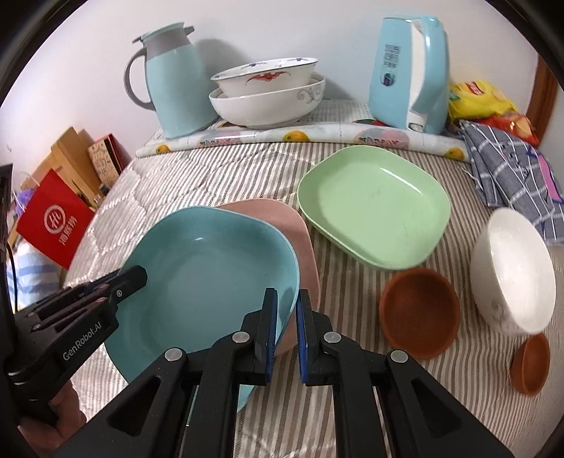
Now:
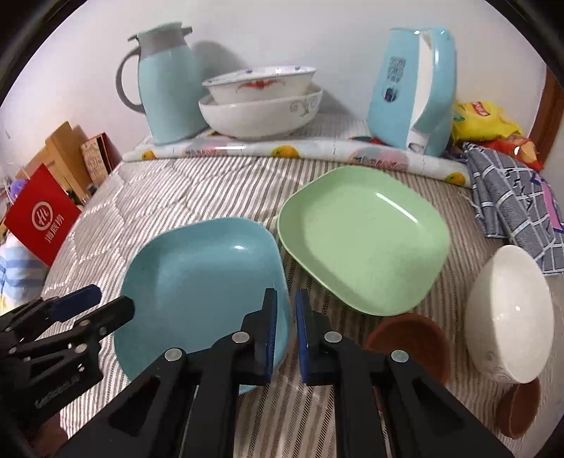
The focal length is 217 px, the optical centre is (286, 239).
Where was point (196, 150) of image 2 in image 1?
[210, 141]
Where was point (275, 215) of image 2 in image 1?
[292, 192]
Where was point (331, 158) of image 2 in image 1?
[338, 140]
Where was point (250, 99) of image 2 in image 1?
[259, 90]
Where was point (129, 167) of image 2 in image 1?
[143, 162]
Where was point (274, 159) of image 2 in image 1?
[285, 143]
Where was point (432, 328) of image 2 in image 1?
[441, 281]
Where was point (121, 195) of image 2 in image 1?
[138, 188]
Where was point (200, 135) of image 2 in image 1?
[211, 127]
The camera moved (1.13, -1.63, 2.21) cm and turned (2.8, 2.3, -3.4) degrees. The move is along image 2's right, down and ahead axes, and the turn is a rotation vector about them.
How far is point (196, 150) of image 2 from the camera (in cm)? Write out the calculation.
Same point in image 1: (210, 141)
Lens distortion: too large to triangulate
Depth by eye ≈ 28.9 cm
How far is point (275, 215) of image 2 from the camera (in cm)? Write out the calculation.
Same point in image 1: (292, 192)
Lens distortion: small
Corrected for the turn = (292, 192) rotated by (-2.8, -2.3, 3.4) degrees = (286, 203)
Disparity in y = 203 - 215 = -12 px
Pixels from centre = 203 - 239 = -36 px
Depth = (focal length × move down - pixels from centre × move ahead) / disparity = (217 × (-1.63) - (-36) × 2.21) / (-12) = (-353.71 - (-79.56)) / (-12) = -274.15 / (-12) = 22.8 cm
